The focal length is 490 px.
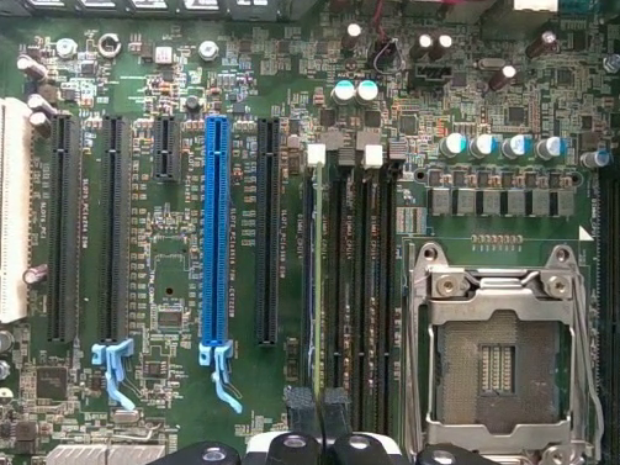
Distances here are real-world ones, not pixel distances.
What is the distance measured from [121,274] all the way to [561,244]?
183 millimetres

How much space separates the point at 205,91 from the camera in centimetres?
19.9

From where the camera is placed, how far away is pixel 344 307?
0.200m

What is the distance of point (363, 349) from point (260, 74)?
0.121 metres

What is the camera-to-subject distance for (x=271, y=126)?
7.67 inches

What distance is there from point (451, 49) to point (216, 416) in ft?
0.597

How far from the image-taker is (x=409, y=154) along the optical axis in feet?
0.671

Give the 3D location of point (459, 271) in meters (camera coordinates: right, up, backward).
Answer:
(0.061, -0.016, -0.202)

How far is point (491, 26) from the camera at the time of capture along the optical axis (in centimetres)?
19.9

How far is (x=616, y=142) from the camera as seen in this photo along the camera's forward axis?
0.690ft

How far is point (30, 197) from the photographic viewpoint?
0.193 meters

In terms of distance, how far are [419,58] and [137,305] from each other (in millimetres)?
156

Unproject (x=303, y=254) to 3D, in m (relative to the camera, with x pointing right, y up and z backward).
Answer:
(-0.003, -0.009, -0.201)

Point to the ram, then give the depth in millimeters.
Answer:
(314, 279), 194 millimeters

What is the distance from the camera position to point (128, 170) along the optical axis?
0.193 meters
